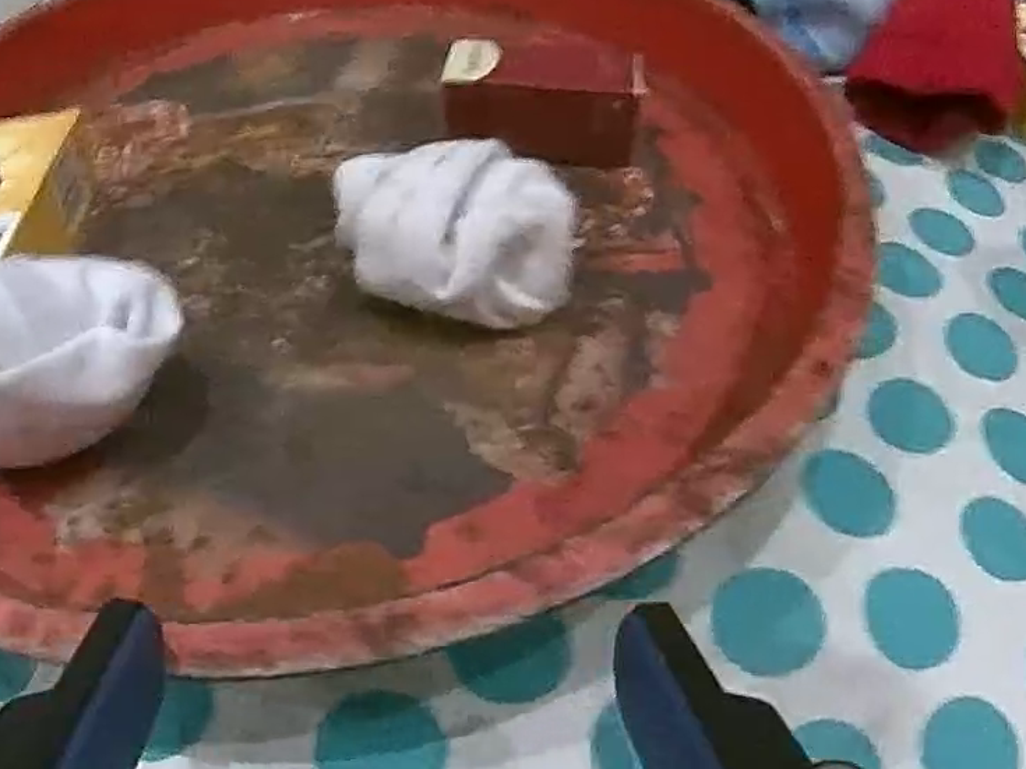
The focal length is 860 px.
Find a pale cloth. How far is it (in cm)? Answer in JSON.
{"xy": [451, 228], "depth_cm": 20.6}
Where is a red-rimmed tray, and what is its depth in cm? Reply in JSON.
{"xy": [342, 479], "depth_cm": 19.1}
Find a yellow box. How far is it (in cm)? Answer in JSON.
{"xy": [9, 183], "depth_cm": 23.5}
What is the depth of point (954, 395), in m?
0.189
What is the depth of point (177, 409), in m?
0.210
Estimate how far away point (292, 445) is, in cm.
19.9
